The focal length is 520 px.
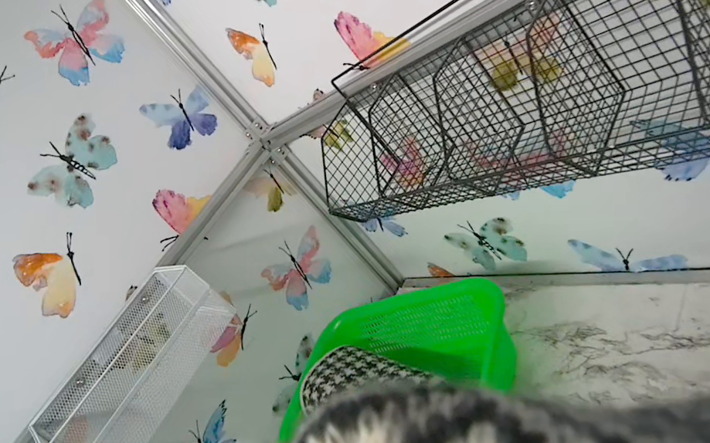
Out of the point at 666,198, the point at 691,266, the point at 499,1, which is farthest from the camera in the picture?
the point at 691,266

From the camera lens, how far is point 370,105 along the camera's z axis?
0.734m

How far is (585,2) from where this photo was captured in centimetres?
50.4

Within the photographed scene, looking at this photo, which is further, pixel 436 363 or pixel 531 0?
pixel 436 363

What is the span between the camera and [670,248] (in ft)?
2.321

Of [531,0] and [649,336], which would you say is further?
[649,336]

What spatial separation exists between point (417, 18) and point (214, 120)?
458 millimetres

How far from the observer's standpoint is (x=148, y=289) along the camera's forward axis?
790 mm

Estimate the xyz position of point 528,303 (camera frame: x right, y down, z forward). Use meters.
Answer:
(0.253, 0.111, 0.825)

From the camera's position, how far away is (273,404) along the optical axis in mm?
961

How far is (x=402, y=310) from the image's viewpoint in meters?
0.872

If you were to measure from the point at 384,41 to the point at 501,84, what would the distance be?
164 millimetres

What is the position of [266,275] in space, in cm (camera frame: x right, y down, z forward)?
(-17.2, 9.3, 97.6)

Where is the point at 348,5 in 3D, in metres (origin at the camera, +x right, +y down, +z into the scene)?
(-0.011, -0.266, 0.666)

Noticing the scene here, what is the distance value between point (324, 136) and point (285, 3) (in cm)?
24.2

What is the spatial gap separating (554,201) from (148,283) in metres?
0.607

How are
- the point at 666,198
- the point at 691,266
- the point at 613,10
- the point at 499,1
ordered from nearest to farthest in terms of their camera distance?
the point at 613,10 → the point at 499,1 → the point at 666,198 → the point at 691,266

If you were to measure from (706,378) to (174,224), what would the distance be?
0.750 meters

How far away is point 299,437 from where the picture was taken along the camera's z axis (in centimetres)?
8.6

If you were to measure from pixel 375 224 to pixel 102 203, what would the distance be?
50.6cm

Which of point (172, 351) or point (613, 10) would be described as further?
point (172, 351)

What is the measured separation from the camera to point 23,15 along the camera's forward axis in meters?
0.760

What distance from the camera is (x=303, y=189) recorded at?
3.363 feet
